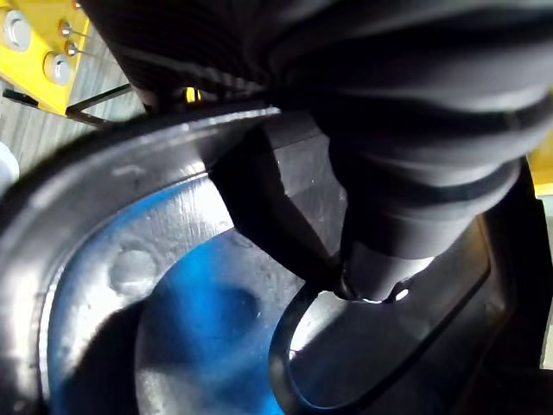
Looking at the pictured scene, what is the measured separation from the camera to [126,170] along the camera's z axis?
3.10 inches

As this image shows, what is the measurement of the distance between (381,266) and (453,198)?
3.0 cm

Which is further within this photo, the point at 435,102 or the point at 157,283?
the point at 157,283

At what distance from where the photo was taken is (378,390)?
0.155 m

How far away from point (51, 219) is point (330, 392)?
0.140 meters

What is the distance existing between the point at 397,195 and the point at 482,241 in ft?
0.702

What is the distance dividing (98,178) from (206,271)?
0.046 metres

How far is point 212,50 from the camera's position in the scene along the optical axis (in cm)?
7.4

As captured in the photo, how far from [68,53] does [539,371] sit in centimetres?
121.3

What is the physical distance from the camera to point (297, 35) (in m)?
0.048

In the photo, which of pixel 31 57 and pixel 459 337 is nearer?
pixel 459 337

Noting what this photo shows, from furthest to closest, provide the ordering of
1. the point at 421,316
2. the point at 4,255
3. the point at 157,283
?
the point at 421,316 → the point at 157,283 → the point at 4,255

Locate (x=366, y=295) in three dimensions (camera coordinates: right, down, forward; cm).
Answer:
(3.2, 3.0, 10.1)

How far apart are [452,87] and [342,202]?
0.059m

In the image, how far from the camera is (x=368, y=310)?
5.73 inches

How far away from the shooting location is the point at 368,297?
0.102 m

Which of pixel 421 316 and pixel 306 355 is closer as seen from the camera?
pixel 306 355

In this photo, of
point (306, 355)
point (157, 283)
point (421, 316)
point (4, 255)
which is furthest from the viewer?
point (421, 316)

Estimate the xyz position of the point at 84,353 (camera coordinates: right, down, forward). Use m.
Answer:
(-0.063, 0.043, 0.082)

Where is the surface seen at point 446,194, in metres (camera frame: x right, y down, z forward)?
(0.038, -0.005, 0.060)

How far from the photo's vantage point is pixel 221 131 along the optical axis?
79 millimetres

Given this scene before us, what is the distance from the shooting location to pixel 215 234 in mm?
95

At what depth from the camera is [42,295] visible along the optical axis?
0.079 m
